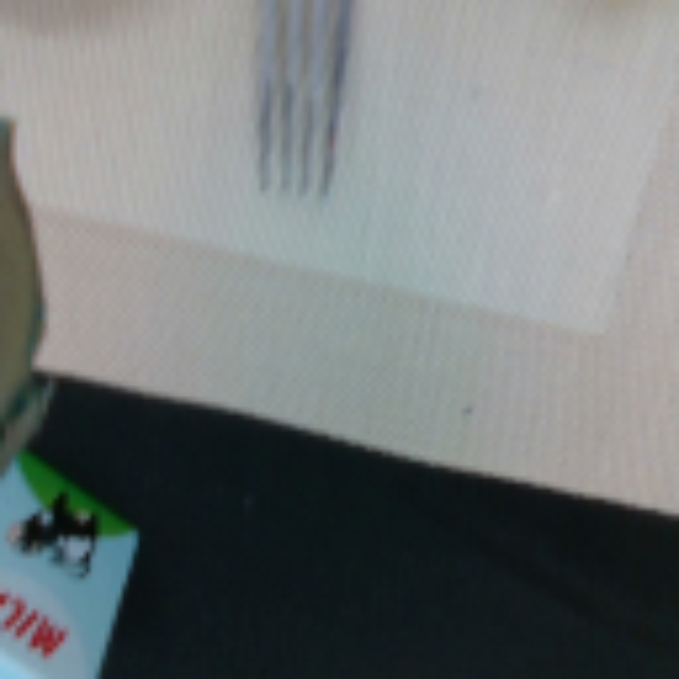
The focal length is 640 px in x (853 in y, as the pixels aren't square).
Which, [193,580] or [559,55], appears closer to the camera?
[559,55]

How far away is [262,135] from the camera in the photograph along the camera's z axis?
0.18m

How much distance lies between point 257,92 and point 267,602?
0.15 metres

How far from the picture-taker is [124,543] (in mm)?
238

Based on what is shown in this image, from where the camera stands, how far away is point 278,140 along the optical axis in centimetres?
18.6

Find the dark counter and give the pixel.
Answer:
(400, 570)

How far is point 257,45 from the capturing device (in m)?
0.18

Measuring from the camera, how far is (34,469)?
0.23m

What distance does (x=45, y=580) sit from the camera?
21.9 cm

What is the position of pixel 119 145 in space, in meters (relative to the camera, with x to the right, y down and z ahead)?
(-0.061, -0.042, 0.182)

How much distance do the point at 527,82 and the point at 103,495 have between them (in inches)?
6.92

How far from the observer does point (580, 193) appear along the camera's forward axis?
0.20m

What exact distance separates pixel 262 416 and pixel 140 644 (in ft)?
0.31

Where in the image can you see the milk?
(61, 570)

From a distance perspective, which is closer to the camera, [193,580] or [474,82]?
[474,82]

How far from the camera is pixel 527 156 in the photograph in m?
0.19

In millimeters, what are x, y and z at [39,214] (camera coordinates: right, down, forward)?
(-86, -28, 188)

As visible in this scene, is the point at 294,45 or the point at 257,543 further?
the point at 257,543

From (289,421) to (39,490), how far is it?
0.09 meters
